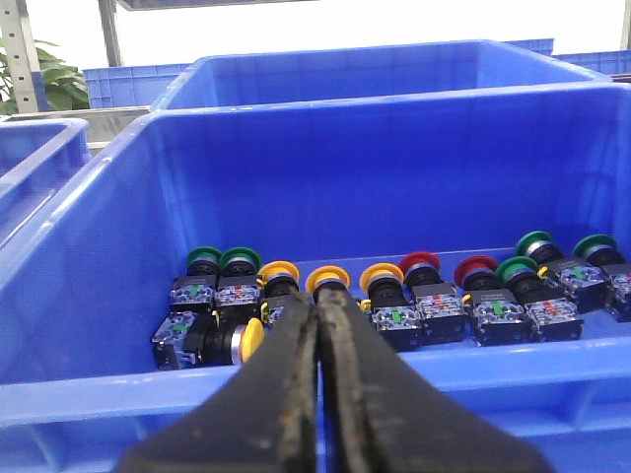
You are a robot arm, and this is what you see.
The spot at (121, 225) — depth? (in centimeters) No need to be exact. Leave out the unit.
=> 32
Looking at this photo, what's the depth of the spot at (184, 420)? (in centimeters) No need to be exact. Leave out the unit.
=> 6
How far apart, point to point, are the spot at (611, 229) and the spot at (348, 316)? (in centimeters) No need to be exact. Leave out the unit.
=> 44
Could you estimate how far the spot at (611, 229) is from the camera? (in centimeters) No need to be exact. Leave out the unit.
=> 45
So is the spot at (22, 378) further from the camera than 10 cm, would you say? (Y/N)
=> Y.
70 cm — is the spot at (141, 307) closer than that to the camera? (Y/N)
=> Y.
